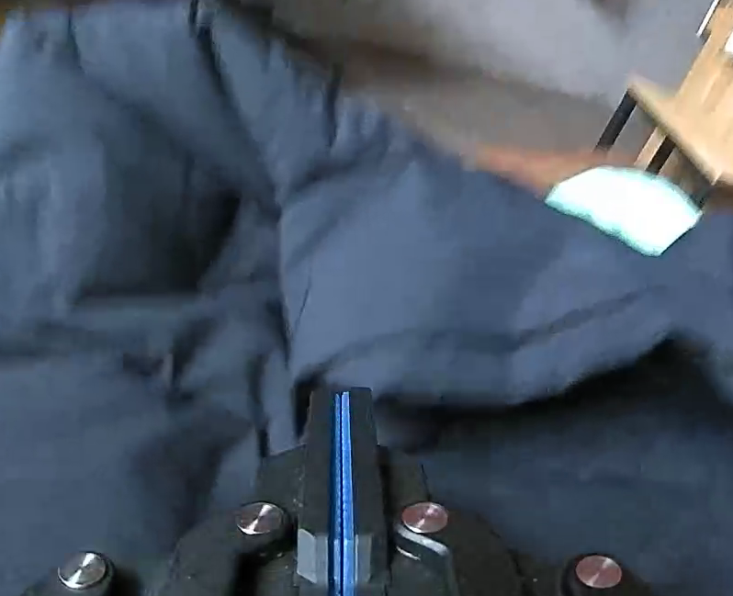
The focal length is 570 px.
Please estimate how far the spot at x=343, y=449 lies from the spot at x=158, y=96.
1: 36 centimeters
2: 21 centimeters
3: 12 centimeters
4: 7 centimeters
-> 3: 12 centimeters
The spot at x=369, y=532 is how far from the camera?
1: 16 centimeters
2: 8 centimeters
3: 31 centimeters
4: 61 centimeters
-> 2: 8 centimeters
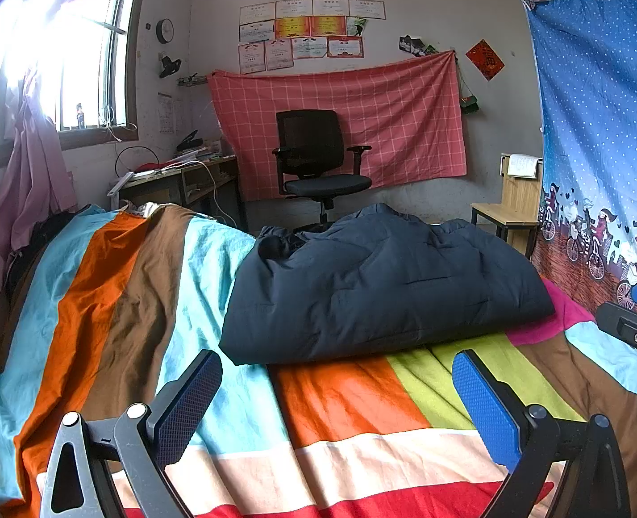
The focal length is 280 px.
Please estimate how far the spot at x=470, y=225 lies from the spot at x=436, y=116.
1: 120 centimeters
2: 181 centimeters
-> 2: 181 centimeters
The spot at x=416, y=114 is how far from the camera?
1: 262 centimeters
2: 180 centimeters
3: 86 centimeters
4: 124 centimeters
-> 2: 180 centimeters
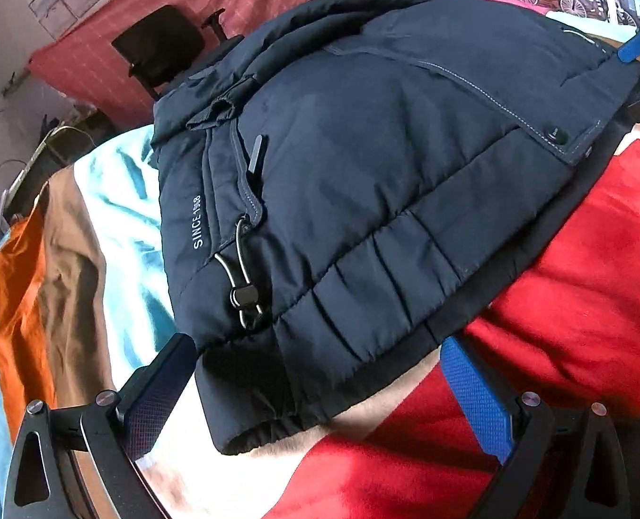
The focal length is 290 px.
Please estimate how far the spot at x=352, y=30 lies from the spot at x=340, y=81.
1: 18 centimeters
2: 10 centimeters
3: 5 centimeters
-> 1: 18 centimeters
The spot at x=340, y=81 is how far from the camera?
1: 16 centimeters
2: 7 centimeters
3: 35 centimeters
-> 1: 16 centimeters
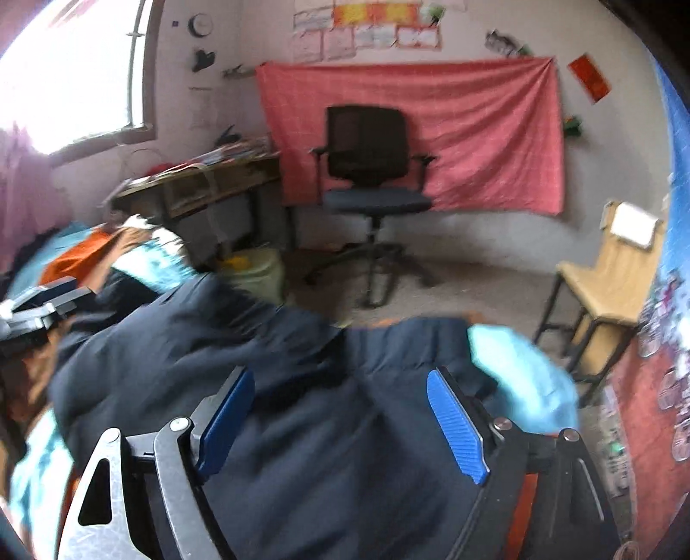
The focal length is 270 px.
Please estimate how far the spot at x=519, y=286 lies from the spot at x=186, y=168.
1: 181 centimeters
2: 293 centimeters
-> 1: 181 centimeters
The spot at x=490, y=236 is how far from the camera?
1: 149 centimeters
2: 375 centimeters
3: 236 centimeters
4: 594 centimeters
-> 1: 149 centimeters
